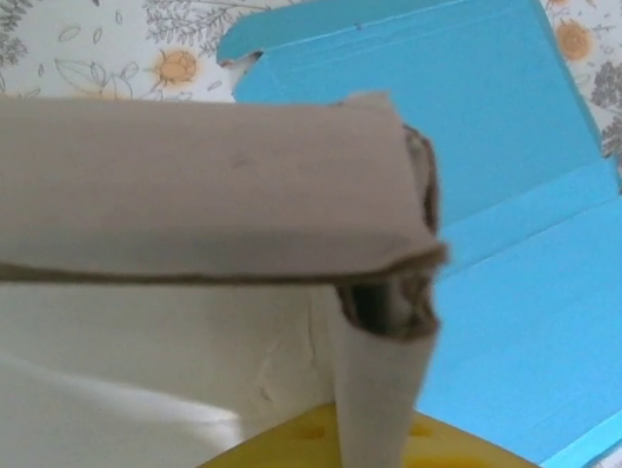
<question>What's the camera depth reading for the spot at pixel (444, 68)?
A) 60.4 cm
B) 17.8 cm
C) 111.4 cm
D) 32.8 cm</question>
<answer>D</answer>
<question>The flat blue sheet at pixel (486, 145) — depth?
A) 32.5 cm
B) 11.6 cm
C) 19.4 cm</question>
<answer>A</answer>
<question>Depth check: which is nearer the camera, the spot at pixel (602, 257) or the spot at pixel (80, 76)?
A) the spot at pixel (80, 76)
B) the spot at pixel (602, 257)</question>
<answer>A</answer>
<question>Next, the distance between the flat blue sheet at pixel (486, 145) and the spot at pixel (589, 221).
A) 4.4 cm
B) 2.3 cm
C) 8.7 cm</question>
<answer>C</answer>
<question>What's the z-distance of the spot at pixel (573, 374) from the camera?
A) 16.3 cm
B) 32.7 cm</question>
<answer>B</answer>
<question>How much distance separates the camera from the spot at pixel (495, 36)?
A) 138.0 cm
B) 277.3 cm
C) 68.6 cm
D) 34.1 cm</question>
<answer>D</answer>
